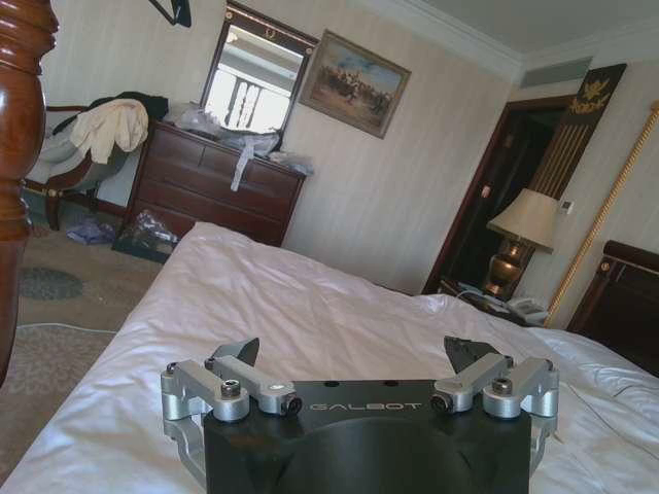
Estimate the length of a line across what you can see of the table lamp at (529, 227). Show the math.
Physical span ≈ 57.8 cm
Edge pixels: (489, 266), (557, 201)
Span in pixels = sqrt((557 - 489)^2 + (266 - 201)^2) = 94 px
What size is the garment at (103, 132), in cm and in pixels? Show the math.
Physical span ≈ 48.2 cm
Edge pixels: (76, 146), (146, 112)
Span in pixels = sqrt((146 - 76)^2 + (146 - 112)^2) = 78 px
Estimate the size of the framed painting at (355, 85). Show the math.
Physical span ≈ 81.0 cm
Edge pixels: (312, 66), (398, 104)
Span in pixels = sqrt((398 - 312)^2 + (104 - 66)^2) = 94 px
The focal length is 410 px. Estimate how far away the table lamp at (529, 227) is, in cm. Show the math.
Depth = focal length * physical span / span in pixels = 410 * 57.8 / 94 = 252.1 cm
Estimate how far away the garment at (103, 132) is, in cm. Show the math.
Depth = focal length * physical span / span in pixels = 410 * 48.2 / 78 = 253.4 cm
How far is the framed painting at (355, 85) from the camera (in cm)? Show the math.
Depth = focal length * physical span / span in pixels = 410 * 81.0 / 94 = 353.3 cm
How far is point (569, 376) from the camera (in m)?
1.38
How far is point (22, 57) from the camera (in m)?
0.47
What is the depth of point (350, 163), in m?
3.66
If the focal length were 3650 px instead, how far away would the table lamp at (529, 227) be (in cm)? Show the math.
Depth = focal length * physical span / span in pixels = 3650 * 57.8 / 94 = 2244.4 cm
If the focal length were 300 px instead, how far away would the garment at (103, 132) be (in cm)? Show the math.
Depth = focal length * physical span / span in pixels = 300 * 48.2 / 78 = 185.4 cm
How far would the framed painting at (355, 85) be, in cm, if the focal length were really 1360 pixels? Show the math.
Depth = focal length * physical span / span in pixels = 1360 * 81.0 / 94 = 1171.9 cm
